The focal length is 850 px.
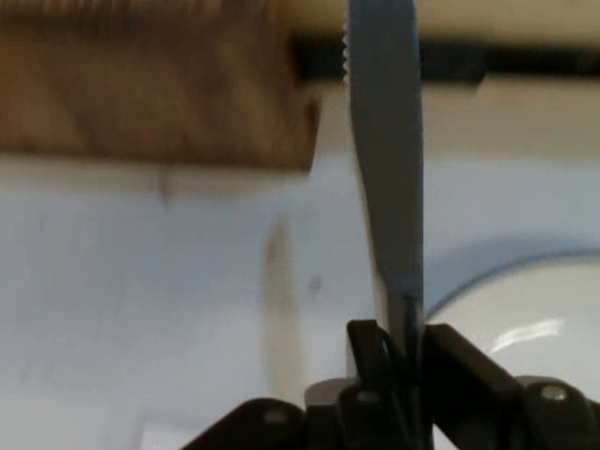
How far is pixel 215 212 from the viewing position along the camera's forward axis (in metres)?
0.42

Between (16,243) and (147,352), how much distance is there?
9.5 cm

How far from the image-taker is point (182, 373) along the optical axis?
15.54 inches

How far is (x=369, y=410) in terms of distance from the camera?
0.429ft

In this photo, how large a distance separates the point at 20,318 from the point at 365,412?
32.4cm

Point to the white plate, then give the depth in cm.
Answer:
(578,334), 37.2 cm

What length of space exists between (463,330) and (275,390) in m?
0.09

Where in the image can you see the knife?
[384,96]

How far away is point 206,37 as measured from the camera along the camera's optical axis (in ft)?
1.03

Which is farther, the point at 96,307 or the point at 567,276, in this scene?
the point at 96,307

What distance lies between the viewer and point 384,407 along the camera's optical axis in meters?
0.13

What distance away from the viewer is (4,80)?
0.37 metres

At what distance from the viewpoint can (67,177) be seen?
44.0 centimetres

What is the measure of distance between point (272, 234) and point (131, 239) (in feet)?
0.24

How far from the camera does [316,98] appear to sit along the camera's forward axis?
1.385 feet

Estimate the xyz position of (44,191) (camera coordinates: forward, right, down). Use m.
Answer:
(0.439, -0.134, -0.018)

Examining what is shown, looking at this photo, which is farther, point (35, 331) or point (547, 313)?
point (35, 331)

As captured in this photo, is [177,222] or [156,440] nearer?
[156,440]

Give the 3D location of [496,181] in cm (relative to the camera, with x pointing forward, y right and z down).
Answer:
(40.3, 9.2, -2.0)
